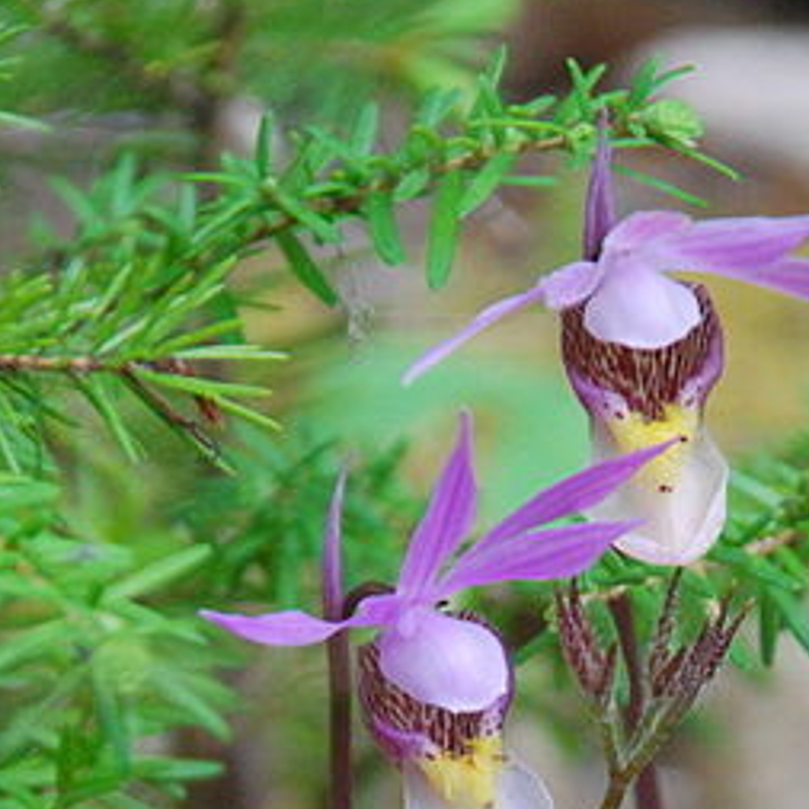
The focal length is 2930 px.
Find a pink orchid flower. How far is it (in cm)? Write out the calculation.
Position in the image: (669, 343)
Opposite edges: (599, 510), (727, 222)
Size in pixels = sqrt((727 - 599)^2 + (510 - 222)^2) = 315 px
Actual size ≈ 2.3 cm
Distance from the camera = focal length * actual size / size in pixels = 2930 * 2.3 / 315 = 21.4 cm
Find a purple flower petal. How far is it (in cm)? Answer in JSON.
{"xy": [717, 238], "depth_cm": 20.8}
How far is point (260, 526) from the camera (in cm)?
25.1
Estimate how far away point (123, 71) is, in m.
0.267
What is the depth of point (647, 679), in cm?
21.3
